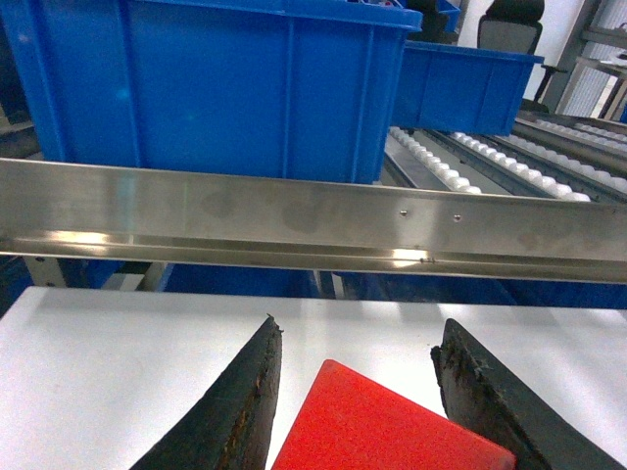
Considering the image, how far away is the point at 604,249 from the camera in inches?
17.74

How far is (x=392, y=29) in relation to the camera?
326mm

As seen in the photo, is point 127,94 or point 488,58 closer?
point 127,94

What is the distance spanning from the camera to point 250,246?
0.417 metres

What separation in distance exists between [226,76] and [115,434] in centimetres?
32.9

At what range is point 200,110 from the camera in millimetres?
347

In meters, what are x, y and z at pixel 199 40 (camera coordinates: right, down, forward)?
(-0.102, -0.167, 0.320)

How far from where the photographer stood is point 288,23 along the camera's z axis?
317 millimetres

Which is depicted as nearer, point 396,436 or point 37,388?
point 396,436

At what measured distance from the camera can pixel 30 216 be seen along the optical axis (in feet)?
1.222

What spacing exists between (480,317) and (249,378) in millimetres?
504

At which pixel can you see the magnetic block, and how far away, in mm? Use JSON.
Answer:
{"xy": [392, 426], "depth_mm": 66}

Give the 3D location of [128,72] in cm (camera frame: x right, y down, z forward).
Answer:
(-16.4, -14.4, 32.6)

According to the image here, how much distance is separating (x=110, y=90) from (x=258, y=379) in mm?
352

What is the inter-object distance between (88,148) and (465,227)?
380mm

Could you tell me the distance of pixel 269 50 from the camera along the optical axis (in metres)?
0.327

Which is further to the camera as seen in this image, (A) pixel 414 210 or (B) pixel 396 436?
(A) pixel 414 210

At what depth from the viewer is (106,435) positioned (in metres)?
0.343
